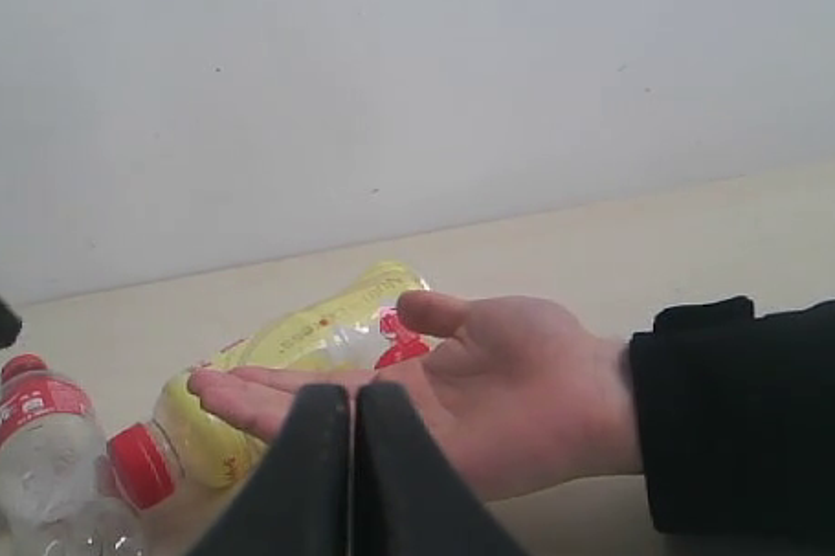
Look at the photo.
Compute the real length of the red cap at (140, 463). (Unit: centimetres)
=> around 3.9 centimetres
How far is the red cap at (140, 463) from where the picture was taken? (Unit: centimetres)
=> around 46.0 centimetres
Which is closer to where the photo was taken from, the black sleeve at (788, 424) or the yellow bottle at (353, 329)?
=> the black sleeve
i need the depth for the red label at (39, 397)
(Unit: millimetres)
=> around 503 millimetres
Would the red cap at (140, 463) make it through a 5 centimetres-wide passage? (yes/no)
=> yes
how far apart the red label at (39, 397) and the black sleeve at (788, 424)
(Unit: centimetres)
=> around 38.0 centimetres
